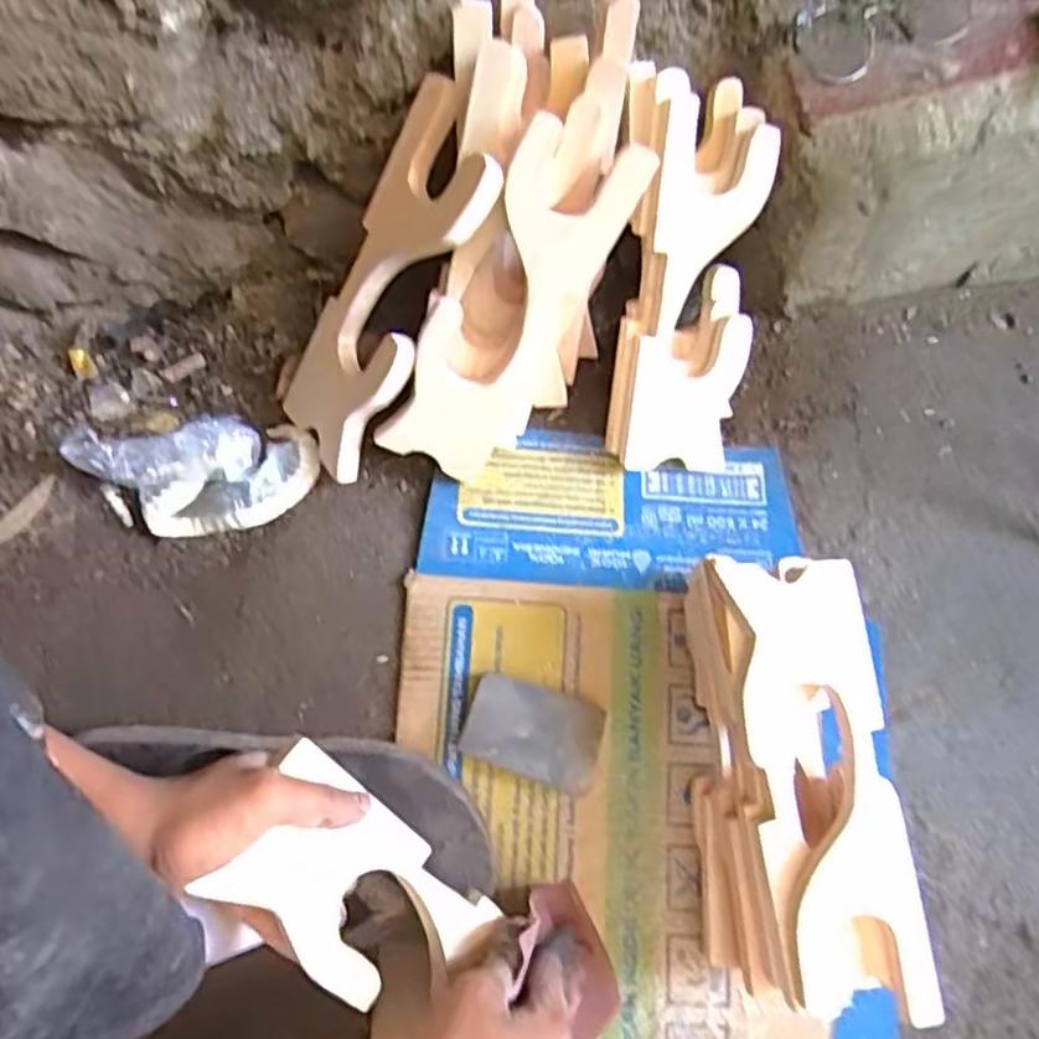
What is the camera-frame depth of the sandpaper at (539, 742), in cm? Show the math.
Opposite edges: (467, 710), (599, 754)
Physical size across the view ≈ 8.4 cm
Size in pixels = √((599 − 467)² + (754 − 710)²) = 139 px
Focal length ≈ 790 px
Distance = focal length × physical size ÷ size in pixels = 790 × 8.4 ÷ 139 = 47.7 cm
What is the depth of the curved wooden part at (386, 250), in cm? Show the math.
Opposite edges: (457, 86), (305, 430)
Physical size across the view ≈ 22.7 cm
Size in pixels = √((457 − 305)² + (430 − 86)²) = 376 px
Distance = focal length × physical size ÷ size in pixels = 790 × 22.7 ÷ 376 = 47.7 cm
